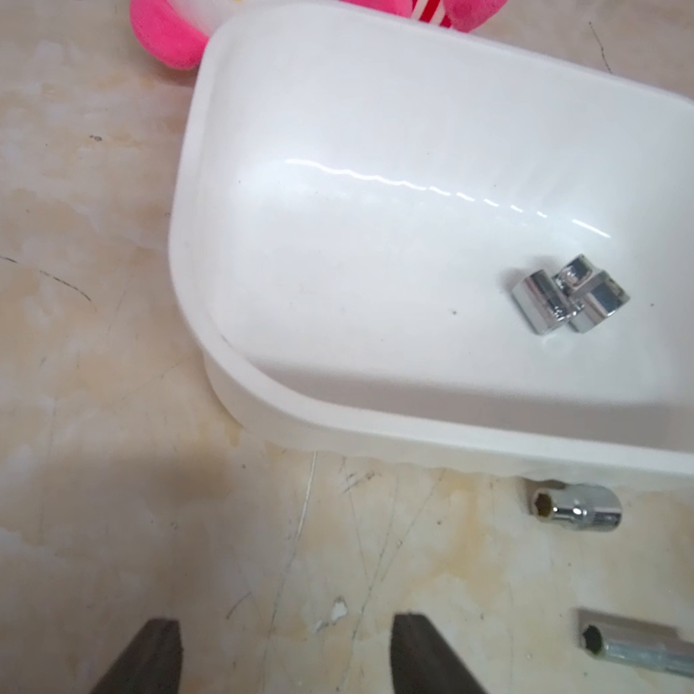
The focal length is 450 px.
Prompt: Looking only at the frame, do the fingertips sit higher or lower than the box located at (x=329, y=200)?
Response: In the frame, the fingertips appear lower than the box located at (x=329, y=200).

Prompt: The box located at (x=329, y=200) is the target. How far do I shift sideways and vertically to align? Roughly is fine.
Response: In the plane normal to the approach direction, the tool must move to align with the box located at (x=329, y=200) by 2 centimetres to the right and 7 centimetres up.

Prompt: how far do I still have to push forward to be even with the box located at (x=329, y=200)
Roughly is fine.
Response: In the pointing direction, the distance still to close between the jaws and the box located at (x=329, y=200) is 17 centimetres.

